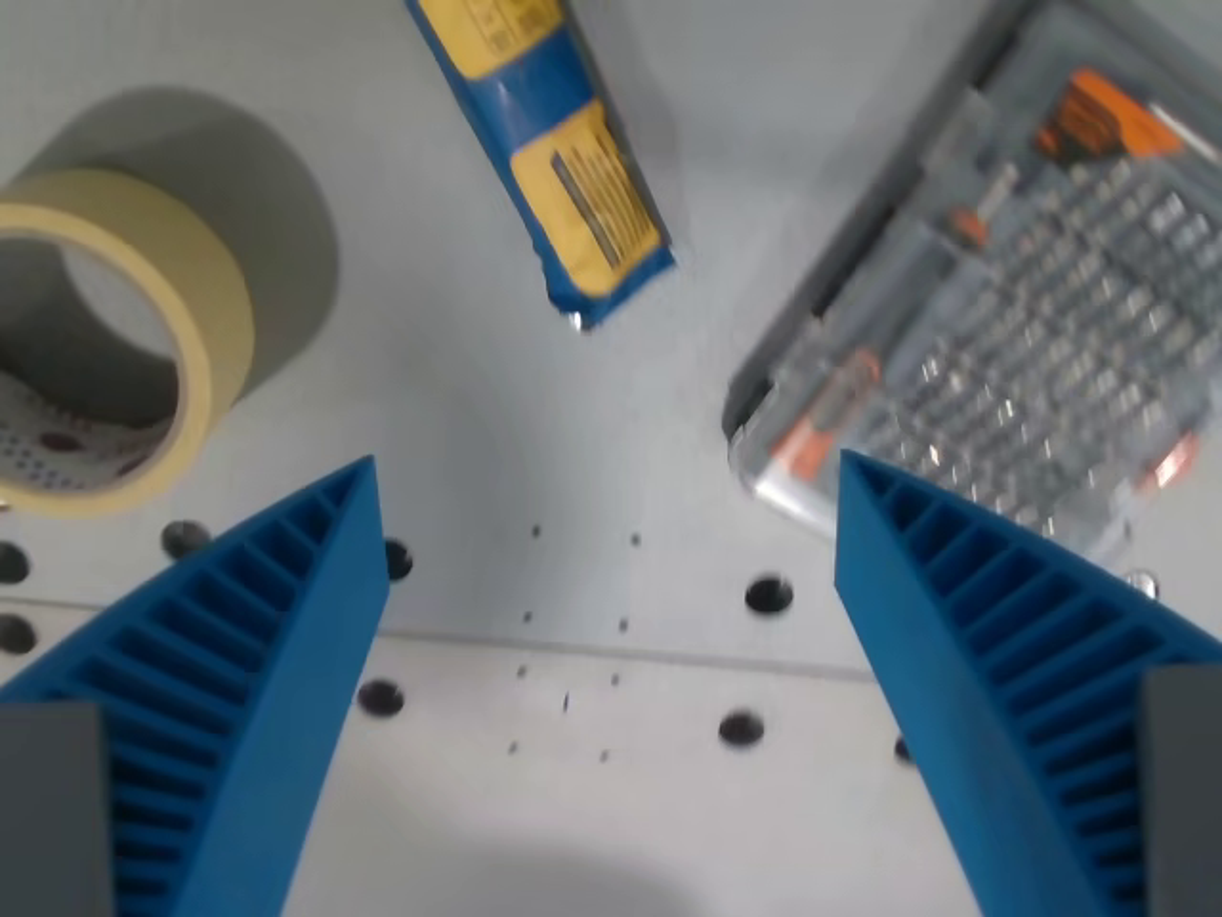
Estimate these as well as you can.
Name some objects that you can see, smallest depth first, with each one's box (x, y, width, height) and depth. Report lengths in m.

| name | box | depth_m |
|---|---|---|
| blue and yellow packet | [407, 0, 267, 329] | 0.320 |
| beige masking tape roll | [0, 170, 254, 346] | 0.363 |

